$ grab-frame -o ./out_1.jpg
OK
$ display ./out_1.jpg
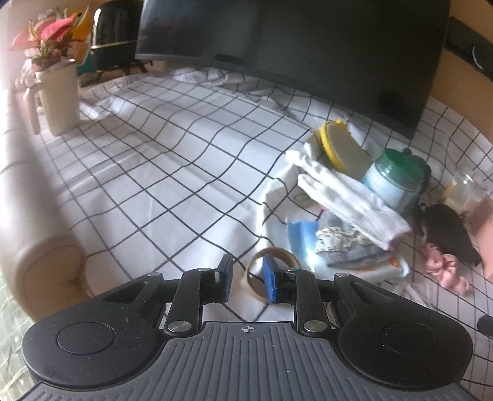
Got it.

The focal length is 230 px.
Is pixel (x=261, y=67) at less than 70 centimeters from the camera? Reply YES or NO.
YES
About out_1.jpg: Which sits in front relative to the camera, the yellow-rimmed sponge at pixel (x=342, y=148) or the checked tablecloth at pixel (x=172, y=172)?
Pretty sure it's the checked tablecloth.
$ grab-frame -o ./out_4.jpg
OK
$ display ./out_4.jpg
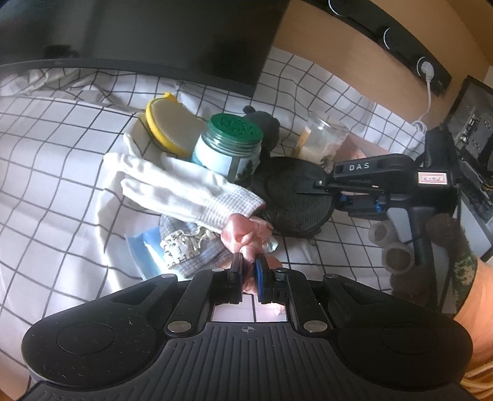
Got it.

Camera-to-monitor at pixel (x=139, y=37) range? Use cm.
Its depth is about 25 centimeters.
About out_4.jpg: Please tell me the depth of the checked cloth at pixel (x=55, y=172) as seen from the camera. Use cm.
Around 19 centimeters.
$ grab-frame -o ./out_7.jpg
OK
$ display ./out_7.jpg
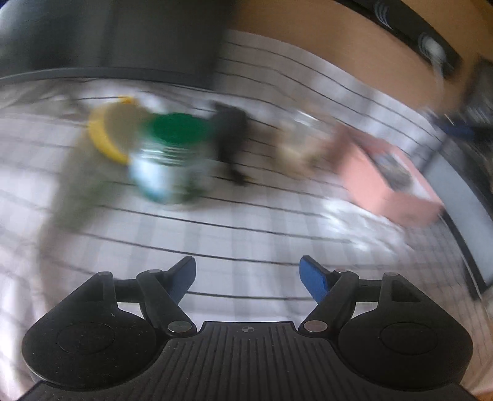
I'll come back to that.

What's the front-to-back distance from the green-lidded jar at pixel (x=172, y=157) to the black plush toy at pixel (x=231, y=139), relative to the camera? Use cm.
9 centimeters behind.
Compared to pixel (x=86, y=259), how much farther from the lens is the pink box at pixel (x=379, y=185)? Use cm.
12 centimeters behind.
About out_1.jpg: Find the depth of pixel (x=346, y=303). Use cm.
7 centimeters, roughly.
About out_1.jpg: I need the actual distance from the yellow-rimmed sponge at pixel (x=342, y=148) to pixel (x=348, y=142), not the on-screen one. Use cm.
Looks like 4 centimeters.
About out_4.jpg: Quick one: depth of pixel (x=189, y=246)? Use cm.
Depth: 19 centimeters.
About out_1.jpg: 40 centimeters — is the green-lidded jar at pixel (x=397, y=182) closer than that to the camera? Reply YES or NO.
YES
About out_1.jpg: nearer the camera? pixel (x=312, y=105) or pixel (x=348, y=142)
Pixel (x=348, y=142).
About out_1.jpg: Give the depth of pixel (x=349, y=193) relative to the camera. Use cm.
The camera is 23 centimeters from pixel (x=349, y=193).
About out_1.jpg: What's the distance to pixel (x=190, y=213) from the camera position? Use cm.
Approximately 24 centimeters.
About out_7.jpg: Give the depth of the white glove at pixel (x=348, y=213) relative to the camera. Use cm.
32 centimeters.
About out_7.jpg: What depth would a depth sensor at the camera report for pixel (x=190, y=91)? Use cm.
Maybe 36 centimeters.
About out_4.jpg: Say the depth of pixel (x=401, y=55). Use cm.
It's 37 centimeters away.
